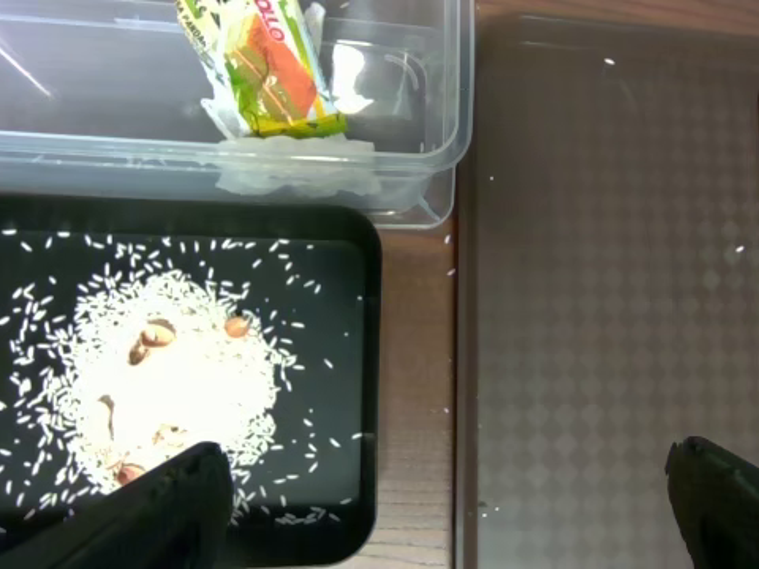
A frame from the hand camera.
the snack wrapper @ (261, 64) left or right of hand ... left
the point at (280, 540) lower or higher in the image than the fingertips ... lower
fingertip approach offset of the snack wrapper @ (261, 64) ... 21.2 centimeters
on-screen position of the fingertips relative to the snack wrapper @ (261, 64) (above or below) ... below
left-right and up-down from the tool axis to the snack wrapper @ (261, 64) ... 9.4 centimeters to the left, 5.9 centimeters up
